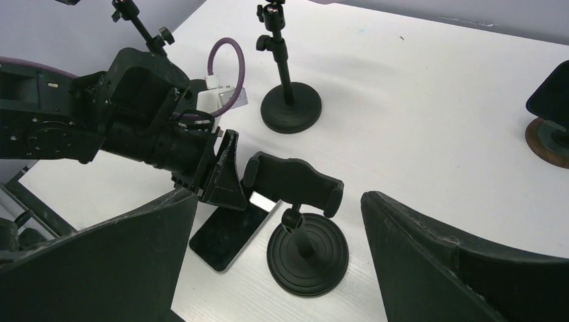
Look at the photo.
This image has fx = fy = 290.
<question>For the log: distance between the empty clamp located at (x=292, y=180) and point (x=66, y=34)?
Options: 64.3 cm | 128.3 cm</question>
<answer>64.3 cm</answer>
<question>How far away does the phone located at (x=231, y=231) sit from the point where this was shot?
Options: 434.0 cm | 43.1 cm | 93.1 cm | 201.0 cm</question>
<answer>43.1 cm</answer>
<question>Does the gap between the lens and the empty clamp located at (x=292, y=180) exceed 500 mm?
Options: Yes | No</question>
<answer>No</answer>
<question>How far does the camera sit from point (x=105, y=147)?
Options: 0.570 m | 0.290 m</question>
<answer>0.290 m</answer>
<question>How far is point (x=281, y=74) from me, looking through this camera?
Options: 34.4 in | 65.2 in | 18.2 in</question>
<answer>18.2 in</answer>
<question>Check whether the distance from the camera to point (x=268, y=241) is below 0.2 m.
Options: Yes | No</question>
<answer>No</answer>
